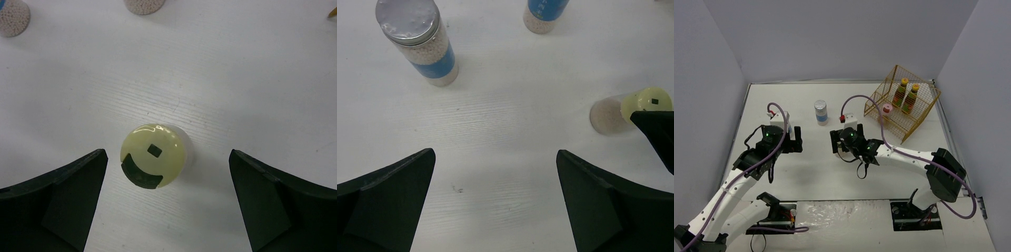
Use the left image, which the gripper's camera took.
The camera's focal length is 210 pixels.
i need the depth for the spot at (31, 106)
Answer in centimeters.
around 27.6 centimeters
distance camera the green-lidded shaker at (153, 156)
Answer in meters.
around 0.146 meters
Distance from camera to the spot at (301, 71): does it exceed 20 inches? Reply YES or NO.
NO
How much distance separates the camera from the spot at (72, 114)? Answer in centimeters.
around 26.8 centimeters
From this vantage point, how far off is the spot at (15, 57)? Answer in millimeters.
around 286 millimeters
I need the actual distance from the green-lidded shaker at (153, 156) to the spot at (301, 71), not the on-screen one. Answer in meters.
around 0.211 meters
